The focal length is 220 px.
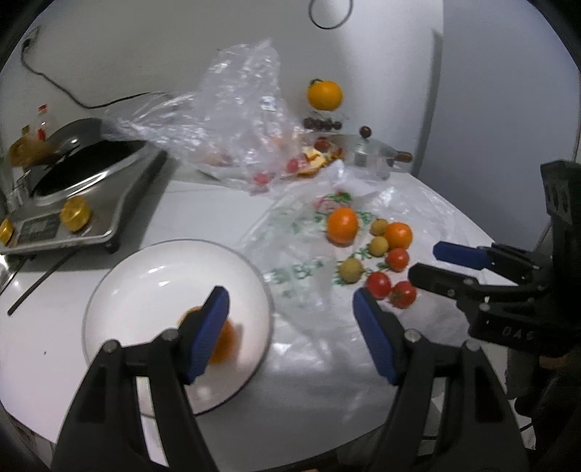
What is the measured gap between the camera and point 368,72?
0.578 meters

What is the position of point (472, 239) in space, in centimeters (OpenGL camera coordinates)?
(34.7, -0.9, -31.5)

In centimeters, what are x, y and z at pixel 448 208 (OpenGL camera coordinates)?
(26.0, 4.2, -29.4)

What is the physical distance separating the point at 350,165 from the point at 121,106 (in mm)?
497

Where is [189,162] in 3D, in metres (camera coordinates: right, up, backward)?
(-0.182, 0.133, -0.364)

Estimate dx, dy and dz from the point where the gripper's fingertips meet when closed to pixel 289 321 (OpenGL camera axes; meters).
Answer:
(0.001, -0.042, -0.056)

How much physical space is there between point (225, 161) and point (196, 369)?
0.360 metres

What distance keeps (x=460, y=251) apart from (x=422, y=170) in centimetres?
61.3

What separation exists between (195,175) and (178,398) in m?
0.447

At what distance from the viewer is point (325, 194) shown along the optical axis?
29.4cm

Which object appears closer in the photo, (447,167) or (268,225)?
(268,225)

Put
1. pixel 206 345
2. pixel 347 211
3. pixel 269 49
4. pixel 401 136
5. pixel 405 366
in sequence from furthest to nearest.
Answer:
pixel 401 136 → pixel 269 49 → pixel 347 211 → pixel 206 345 → pixel 405 366

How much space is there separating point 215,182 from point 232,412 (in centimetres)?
37.5

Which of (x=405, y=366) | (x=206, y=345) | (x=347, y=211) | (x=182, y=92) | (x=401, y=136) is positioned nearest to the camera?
(x=405, y=366)

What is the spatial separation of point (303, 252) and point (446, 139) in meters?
0.608

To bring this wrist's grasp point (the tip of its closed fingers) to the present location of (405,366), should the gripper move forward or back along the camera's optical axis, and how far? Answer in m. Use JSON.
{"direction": "back", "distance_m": 0.071}

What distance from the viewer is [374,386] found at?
0.457 feet

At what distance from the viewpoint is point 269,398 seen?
13.2 cm

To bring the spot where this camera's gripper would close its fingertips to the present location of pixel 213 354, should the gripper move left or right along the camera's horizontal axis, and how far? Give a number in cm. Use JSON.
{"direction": "left", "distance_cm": 5.1}

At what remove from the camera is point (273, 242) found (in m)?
0.242

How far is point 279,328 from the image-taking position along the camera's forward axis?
0.591 feet

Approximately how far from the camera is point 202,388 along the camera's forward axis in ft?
0.411

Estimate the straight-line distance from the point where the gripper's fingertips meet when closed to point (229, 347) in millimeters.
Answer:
62

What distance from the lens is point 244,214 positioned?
32.2 cm

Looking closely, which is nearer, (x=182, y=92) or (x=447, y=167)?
(x=182, y=92)

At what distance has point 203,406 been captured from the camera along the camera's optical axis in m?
0.103

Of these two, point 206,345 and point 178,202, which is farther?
point 178,202
